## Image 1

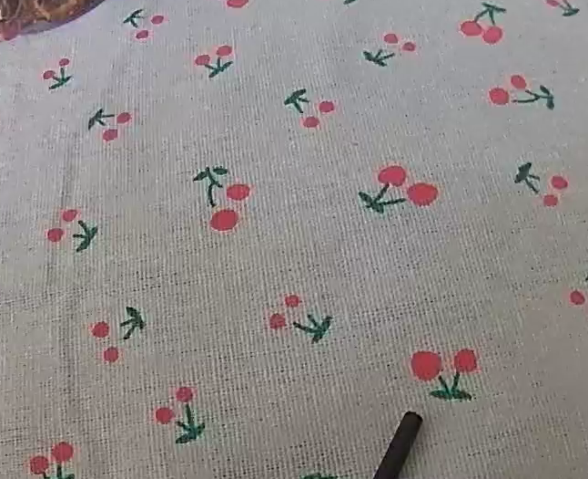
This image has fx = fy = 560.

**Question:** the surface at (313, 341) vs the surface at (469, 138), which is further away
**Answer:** The surface at (469, 138).

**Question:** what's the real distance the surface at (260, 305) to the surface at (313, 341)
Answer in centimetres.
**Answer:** About 1.4 centimeters.

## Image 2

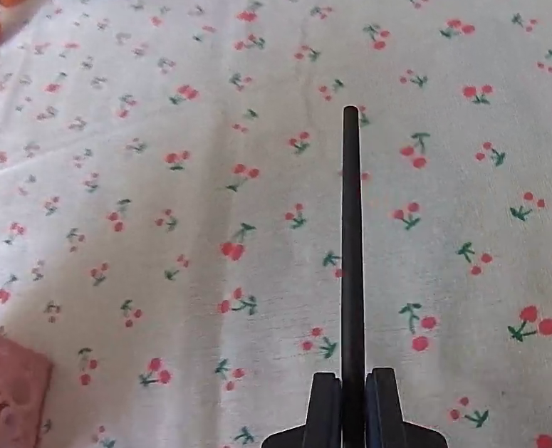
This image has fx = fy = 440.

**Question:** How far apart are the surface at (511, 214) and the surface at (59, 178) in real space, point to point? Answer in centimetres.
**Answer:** About 24.8 centimeters.

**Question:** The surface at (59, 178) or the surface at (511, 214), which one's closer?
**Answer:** The surface at (511, 214).

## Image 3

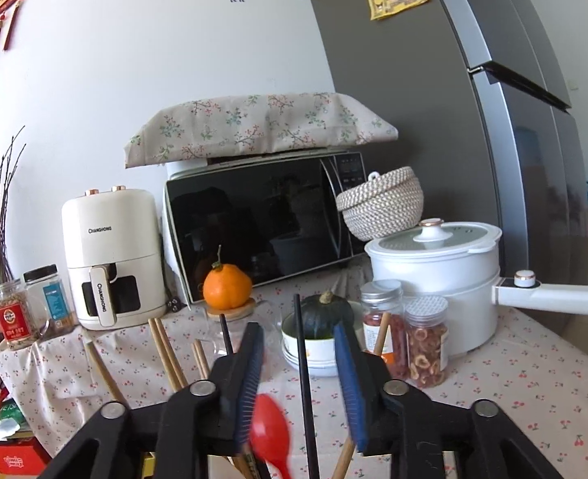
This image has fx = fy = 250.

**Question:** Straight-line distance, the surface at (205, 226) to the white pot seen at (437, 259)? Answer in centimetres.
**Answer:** About 41.5 centimeters.

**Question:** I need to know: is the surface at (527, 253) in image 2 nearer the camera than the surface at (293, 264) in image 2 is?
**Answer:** Yes.

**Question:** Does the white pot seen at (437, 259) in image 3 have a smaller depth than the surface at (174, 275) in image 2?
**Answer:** No.

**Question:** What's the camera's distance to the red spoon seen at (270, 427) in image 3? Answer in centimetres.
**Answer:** About 14.7 centimeters.

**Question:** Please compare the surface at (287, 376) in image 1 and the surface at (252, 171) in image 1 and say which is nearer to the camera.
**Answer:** The surface at (287, 376) in image 1.

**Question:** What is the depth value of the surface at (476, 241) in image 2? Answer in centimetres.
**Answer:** About 18.9 centimeters.

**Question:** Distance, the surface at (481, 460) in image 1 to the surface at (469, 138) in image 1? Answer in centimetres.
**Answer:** About 7.9 centimeters.

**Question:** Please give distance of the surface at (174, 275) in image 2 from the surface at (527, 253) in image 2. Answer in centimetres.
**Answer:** About 14.9 centimeters.

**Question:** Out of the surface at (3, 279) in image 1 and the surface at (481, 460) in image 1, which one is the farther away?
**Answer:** The surface at (3, 279) in image 1.

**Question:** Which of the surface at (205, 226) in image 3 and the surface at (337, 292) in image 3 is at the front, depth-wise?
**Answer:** The surface at (205, 226) in image 3.

